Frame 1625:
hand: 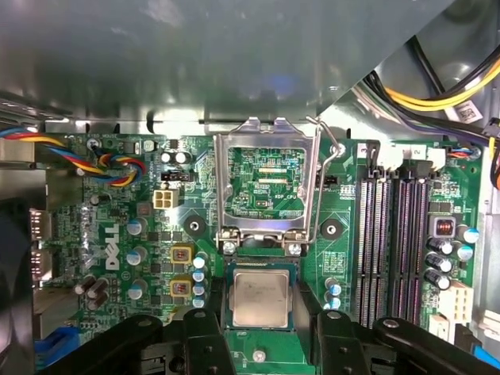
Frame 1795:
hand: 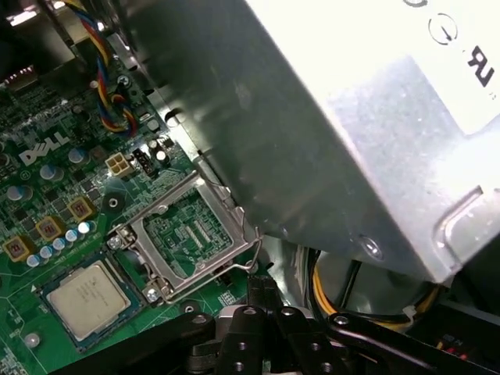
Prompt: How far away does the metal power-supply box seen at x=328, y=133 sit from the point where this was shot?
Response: Depth: 4.9 cm.

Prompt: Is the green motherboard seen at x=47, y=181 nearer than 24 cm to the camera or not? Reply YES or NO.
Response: YES

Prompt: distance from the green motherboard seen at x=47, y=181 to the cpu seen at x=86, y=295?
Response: Looks like 6.7 cm.

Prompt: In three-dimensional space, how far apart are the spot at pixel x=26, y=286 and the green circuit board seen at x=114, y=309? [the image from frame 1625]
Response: That's roughly 6.2 cm.

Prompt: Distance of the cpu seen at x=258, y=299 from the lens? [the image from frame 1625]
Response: 16.6 cm.

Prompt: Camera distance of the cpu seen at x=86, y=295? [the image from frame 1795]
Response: It's about 16.4 cm away.

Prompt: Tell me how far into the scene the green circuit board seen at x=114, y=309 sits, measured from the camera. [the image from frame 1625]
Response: Somewhere near 17.6 cm.

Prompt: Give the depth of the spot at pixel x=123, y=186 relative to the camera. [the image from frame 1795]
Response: Its depth is about 17.7 cm.

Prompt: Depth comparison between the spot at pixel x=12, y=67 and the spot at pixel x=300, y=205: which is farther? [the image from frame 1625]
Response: That's the spot at pixel x=300, y=205.

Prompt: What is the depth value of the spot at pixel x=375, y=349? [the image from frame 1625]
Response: Maybe 10.3 cm.

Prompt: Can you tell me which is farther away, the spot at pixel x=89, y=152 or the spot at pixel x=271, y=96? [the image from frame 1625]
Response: The spot at pixel x=89, y=152 is further away.

